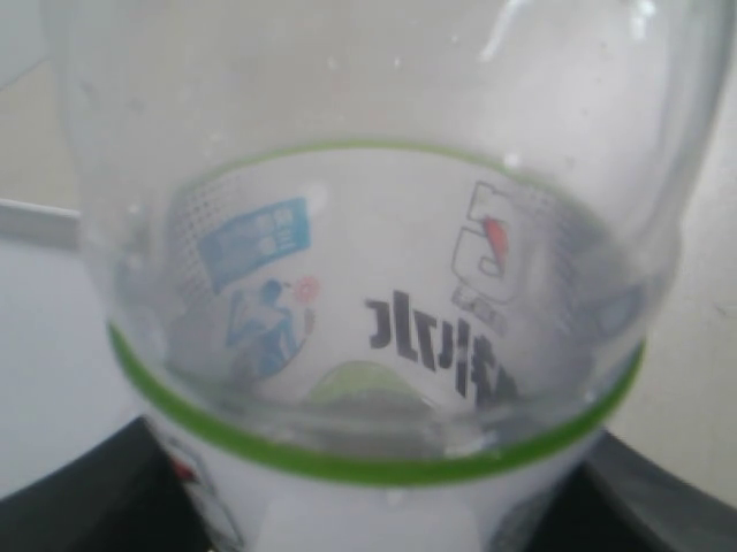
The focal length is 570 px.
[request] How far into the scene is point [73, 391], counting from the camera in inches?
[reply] 9.7 in
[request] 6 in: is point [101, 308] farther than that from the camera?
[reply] yes
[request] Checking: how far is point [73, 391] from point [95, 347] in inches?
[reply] 0.9 in
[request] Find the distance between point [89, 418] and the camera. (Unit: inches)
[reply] 9.3 in
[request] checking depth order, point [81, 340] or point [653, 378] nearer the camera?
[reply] point [653, 378]
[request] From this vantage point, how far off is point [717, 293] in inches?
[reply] 9.7 in
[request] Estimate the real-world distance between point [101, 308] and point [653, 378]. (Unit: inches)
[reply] 9.8 in
